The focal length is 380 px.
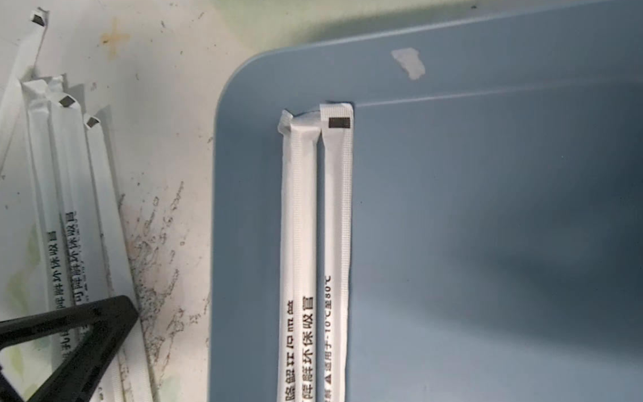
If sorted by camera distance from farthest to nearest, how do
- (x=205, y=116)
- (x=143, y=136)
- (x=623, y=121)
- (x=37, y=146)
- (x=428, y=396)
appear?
(x=37, y=146) > (x=143, y=136) > (x=205, y=116) > (x=428, y=396) > (x=623, y=121)

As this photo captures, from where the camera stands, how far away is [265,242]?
188mm

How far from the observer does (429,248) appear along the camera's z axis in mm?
161

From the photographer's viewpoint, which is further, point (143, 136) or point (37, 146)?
point (37, 146)

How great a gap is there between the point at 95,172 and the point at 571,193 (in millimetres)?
269

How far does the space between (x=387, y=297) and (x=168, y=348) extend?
0.14 m

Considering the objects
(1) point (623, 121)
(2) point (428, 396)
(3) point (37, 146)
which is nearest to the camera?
(1) point (623, 121)

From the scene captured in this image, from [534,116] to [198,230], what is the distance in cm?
18.0

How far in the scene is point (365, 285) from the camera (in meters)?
0.17

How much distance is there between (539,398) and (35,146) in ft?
1.09

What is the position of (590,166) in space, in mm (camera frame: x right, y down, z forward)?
(105, -13, 134)

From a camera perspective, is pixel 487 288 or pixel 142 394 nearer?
pixel 487 288

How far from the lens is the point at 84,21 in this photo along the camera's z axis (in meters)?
0.28

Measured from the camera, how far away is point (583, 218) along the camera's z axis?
13.4 cm

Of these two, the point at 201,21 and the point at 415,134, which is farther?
the point at 201,21

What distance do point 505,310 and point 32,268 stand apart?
29.8 cm

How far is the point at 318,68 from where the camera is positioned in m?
0.16

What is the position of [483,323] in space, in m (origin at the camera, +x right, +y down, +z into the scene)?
(0.068, 0.048, 0.149)

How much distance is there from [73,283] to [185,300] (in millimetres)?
86

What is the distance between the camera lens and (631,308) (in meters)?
0.12

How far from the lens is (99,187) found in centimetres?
26.4

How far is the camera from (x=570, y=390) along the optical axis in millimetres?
132

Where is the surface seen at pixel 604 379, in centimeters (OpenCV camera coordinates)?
(10.7, 6.3, 12.7)
